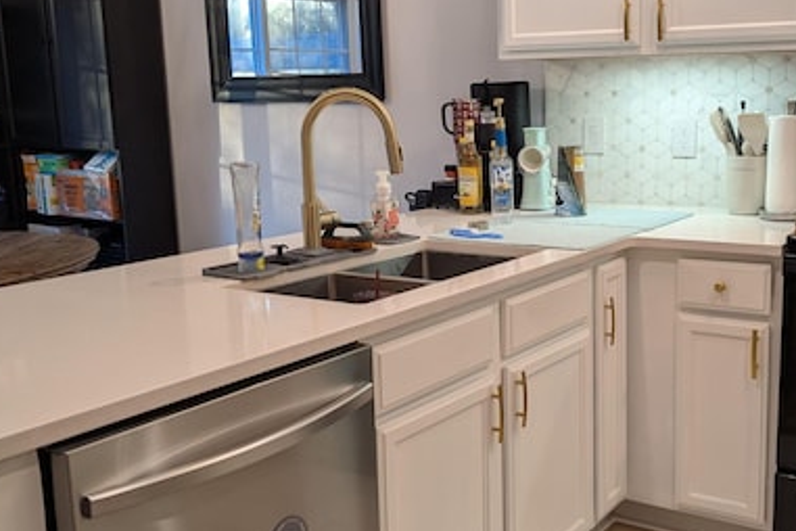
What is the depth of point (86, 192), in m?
4.480
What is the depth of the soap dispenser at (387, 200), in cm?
250.6
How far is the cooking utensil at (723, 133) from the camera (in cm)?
292.2
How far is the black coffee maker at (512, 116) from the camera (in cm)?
324.0
